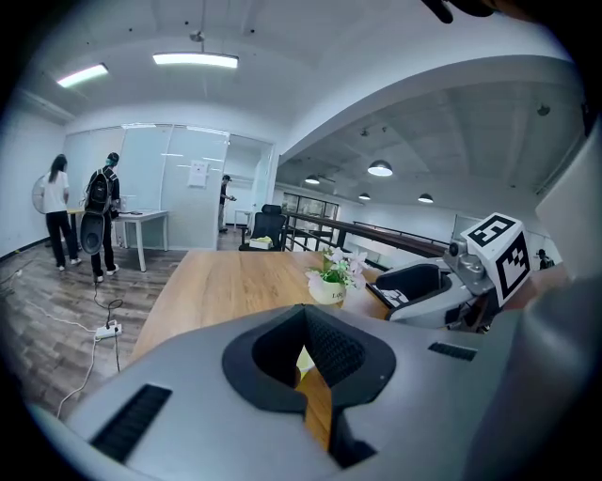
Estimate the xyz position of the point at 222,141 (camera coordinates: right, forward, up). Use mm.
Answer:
(-1523, 2214, 1845)

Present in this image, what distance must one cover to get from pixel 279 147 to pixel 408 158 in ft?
12.525

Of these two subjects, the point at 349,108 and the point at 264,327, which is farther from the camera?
the point at 349,108

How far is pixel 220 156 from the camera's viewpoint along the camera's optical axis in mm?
2280

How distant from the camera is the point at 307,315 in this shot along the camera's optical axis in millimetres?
99

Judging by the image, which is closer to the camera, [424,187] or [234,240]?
[234,240]

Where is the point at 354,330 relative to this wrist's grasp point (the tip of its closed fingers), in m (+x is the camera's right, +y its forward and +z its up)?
(0.019, -0.046, 0.005)

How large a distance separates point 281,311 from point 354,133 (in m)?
4.397

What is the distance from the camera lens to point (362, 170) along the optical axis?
16.802ft

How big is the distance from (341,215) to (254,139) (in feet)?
16.814

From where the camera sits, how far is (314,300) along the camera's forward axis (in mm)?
446

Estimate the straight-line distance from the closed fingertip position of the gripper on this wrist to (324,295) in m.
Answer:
0.343

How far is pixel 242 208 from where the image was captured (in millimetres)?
4555

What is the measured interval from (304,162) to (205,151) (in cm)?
431.8

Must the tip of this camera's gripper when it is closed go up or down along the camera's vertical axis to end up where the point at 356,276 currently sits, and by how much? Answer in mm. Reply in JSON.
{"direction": "down", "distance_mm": 60}

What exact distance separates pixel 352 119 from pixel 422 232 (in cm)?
530.0

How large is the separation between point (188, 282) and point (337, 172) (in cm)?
648.0

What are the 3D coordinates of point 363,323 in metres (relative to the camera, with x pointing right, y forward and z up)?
(0.035, 0.069, -0.049)

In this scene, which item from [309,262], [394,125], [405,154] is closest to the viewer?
[309,262]

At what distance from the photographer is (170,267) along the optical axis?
1.636 m

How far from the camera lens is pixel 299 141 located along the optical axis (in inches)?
81.99

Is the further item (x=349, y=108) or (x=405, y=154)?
(x=405, y=154)

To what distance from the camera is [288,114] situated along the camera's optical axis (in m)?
2.549

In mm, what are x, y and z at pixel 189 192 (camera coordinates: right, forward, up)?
(-2070, 2156, 831)

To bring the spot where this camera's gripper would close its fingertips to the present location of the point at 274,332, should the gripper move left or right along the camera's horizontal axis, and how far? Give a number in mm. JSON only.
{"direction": "left", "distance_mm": 24}

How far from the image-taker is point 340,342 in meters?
0.063

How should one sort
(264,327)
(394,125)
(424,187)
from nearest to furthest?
(264,327) < (394,125) < (424,187)
